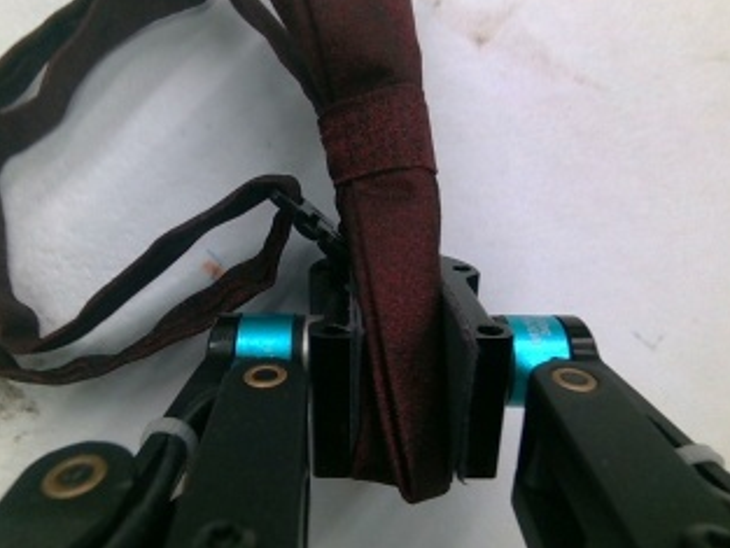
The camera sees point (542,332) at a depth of 8.2 centimetres.
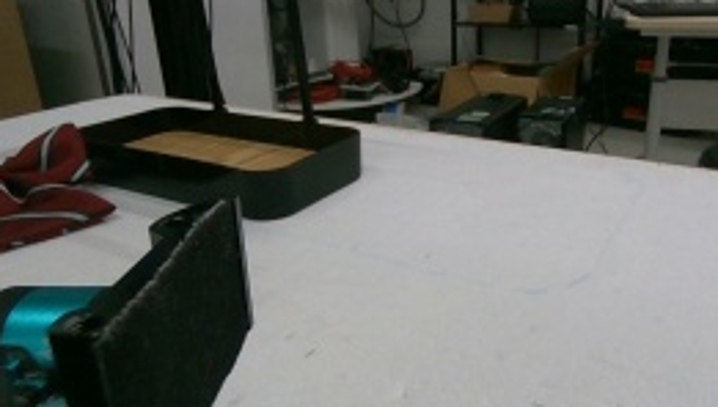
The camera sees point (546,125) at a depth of 171.7 centimetres.
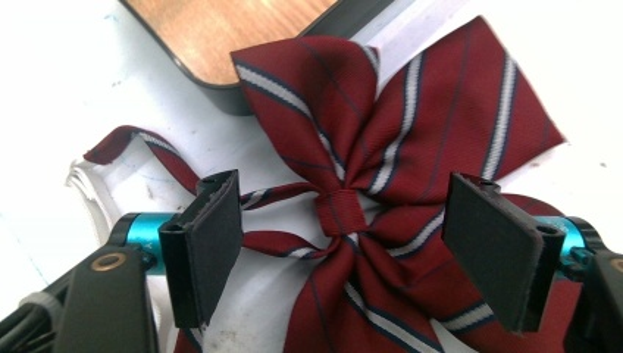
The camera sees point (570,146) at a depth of 13.2 centimetres.
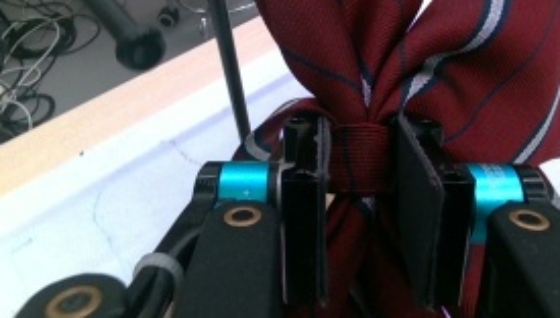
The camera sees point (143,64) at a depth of 12.1 centimetres.
